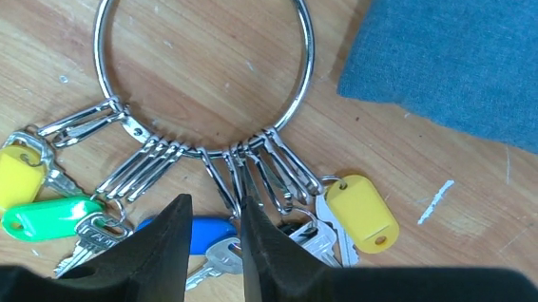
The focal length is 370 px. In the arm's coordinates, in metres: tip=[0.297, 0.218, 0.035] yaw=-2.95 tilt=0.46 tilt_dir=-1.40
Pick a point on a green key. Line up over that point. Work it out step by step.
Green key: pixel (45, 220)
Spot straight below the gripper: (216, 186)
Gap right in the image ≈ -0.079 m
Gap up in the image ≈ -0.018 m
Image right, in the arm's axes = (cos(yaw), sin(yaw)) = (cos(-2.95), sin(-2.95)) = (-0.982, -0.190)
Image up, in the arm's axes = (-sin(yaw), cos(yaw)) = (0.190, -0.982)
Move = gap right × image right + gap up × image up = -0.079 × (-0.982, -0.190) + (-0.018) × (0.190, -0.982) = (0.074, 0.033) m
Goal = tip + move = (0.297, 0.218) + (0.074, 0.033) = (0.371, 0.251) m
Distance to move = √(0.074² + 0.033²) = 0.081 m
Already lined up (within 0.02 m)? 0.081 ≥ 0.02, so no
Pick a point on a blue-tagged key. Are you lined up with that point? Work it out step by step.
Blue-tagged key: pixel (209, 230)
Spot straight below the gripper: (216, 186)
Gap right in the image ≈ -0.003 m
Gap up in the image ≈ -0.025 m
Image right, in the arm's axes = (cos(yaw), sin(yaw)) = (cos(-2.95), sin(-2.95)) = (-0.982, -0.190)
Image up, in the arm's axes = (-sin(yaw), cos(yaw)) = (0.190, -0.982)
Move = gap right × image right + gap up × image up = -0.003 × (-0.982, -0.190) + (-0.025) × (0.190, -0.982) = (-0.002, 0.025) m
Goal = tip + move = (0.297, 0.218) + (-0.002, 0.025) = (0.295, 0.243) m
Distance to move = √((-0.002)² + 0.025²) = 0.025 m
Lined up (within 0.02 m)? 0.025 ≥ 0.02, so no
